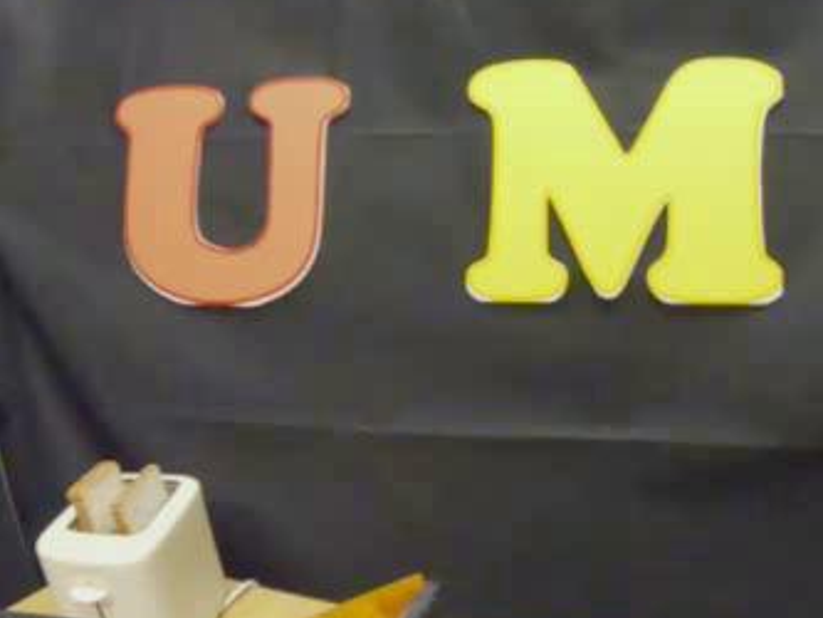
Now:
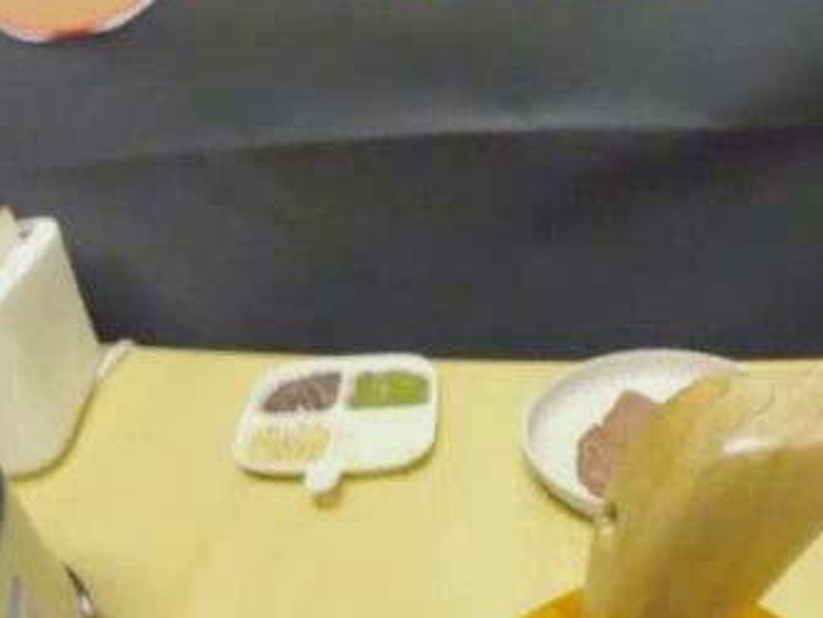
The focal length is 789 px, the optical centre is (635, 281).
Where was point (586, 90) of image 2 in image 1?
[672, 407]
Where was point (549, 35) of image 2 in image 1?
[641, 354]
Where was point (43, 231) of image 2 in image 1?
[186, 487]
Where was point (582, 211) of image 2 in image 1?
[663, 511]
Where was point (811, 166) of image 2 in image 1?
out of view
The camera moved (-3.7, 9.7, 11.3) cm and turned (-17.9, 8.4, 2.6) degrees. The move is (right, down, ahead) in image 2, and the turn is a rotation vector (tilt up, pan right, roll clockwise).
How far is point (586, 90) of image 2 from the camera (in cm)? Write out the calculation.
In image 1: (672, 407)
Lens distortion: too large to triangulate
Estimated depth ~ 73.0 cm
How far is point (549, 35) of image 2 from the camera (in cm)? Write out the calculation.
In image 1: (641, 354)
Lens distortion: too large to triangulate
Estimated depth ~ 70.8 cm
